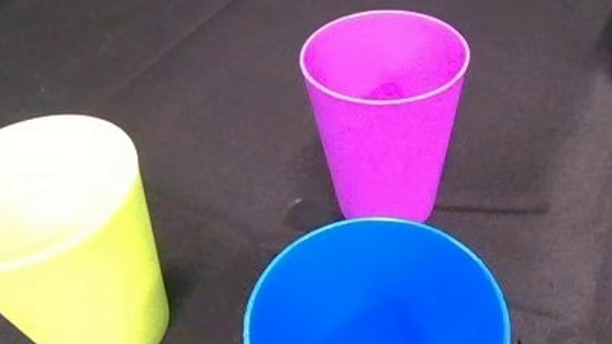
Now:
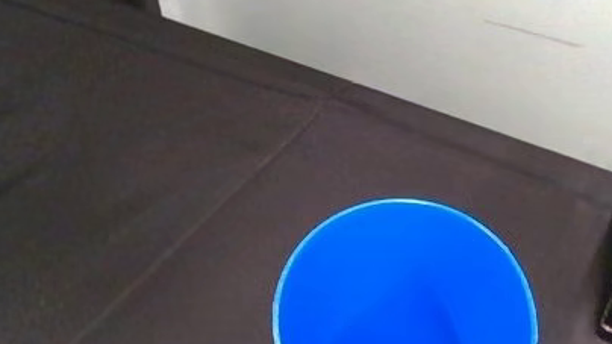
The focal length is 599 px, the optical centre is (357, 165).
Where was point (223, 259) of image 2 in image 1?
[227, 48]
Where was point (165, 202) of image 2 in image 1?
[161, 10]
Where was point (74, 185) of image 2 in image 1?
[64, 2]
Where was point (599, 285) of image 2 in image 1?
[611, 48]
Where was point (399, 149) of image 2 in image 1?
out of view
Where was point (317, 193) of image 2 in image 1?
out of view
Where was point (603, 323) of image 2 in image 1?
out of view
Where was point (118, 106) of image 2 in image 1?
out of view
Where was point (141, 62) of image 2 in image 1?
out of view
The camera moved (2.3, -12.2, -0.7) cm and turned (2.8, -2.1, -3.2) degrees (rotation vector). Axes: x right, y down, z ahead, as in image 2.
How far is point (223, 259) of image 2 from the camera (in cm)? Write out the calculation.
Match in image 1: (227, 48)
Lens distortion: small
With the camera's turn undone = (227, 48) rotated by (-2.8, 2.1, 3.2) degrees = (257, 72)
Parallax in y = 72 - 259 = -187 px
Pixels from centre = 72 - 165 = -93 px
Depth = (focal length · move down - pixels from centre · move ahead) / parallax = (599 · (-12.2) - (-93) · (-0.7)) / (-187) = (-7307.8 - 65.1) / (-187) = -7372.9 / (-187) = 39.4 cm
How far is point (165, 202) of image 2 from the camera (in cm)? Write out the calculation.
Match in image 1: (161, 10)
Lens distortion: small
With the camera's turn undone = (161, 10) rotated by (-2.8, 2.1, 3.2) degrees = (195, 33)
Parallax in y = 33 - 202 = -169 px
Pixels from centre = 33 - 165 = -132 px
Depth = (focal length · move down - pixels from centre · move ahead) / parallax = (599 · (-12.2) - (-132) · (-0.7)) / (-169) = (-7307.8 - 92.4) / (-169) = -7400.2 / (-169) = 43.8 cm
